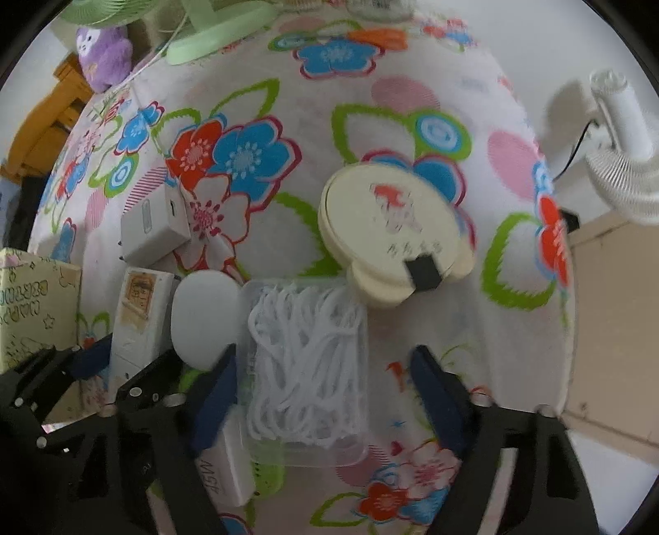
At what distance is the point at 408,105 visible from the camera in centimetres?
14.8

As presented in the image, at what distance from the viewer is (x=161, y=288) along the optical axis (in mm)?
125

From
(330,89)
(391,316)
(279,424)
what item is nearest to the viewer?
(279,424)

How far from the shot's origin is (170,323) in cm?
13.1

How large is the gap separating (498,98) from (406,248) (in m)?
0.196

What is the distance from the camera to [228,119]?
162 millimetres

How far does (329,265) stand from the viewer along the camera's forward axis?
0.447ft

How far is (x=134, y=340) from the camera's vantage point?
0.391 ft

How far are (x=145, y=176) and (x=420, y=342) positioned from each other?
0.805 ft

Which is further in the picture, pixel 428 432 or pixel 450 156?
pixel 450 156

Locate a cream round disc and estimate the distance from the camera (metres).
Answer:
[395, 222], 0.115 metres

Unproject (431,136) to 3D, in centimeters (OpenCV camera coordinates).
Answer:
(7.1, -10.0, 14.3)

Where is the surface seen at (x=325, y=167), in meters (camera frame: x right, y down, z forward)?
(-0.001, -0.071, 0.146)

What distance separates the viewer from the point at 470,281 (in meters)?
0.127

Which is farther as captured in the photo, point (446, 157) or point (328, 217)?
point (446, 157)

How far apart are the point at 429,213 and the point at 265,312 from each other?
0.316ft

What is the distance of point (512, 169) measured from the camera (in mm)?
134

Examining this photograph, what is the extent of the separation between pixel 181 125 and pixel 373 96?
6.64 inches
